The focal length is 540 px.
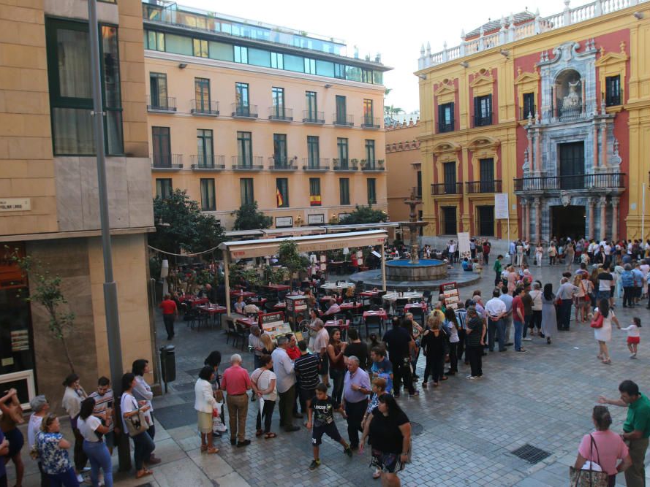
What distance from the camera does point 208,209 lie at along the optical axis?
36.7 m

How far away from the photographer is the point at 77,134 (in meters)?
10.1

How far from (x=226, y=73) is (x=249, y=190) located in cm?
811

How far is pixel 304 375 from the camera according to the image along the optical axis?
8846mm

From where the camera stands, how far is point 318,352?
34.1ft

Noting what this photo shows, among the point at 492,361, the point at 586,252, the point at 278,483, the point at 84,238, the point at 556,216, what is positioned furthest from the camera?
the point at 556,216

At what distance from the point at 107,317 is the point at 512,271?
12.9m

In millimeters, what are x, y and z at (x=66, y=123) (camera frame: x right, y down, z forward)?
(-4751, -2221, 9990)

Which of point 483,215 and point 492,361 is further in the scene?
point 483,215

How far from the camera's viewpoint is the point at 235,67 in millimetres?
37288

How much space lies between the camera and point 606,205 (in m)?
31.3

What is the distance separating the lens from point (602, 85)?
31712 millimetres

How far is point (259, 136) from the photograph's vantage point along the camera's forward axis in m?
39.0

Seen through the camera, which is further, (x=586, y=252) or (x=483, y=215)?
(x=483, y=215)

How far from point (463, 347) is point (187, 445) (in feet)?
21.7

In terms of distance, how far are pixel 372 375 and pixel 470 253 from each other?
811 inches

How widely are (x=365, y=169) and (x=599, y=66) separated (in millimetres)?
18912

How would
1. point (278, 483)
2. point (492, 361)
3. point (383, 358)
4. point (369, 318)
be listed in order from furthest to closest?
point (369, 318), point (492, 361), point (383, 358), point (278, 483)

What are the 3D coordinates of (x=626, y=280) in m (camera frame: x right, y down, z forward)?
(9.82, 1.21, 17.53)

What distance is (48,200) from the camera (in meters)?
9.73

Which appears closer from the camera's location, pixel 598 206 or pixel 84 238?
pixel 84 238

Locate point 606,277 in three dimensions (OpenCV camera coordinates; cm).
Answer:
(833, 102, 1596)

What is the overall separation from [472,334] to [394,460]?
530 cm
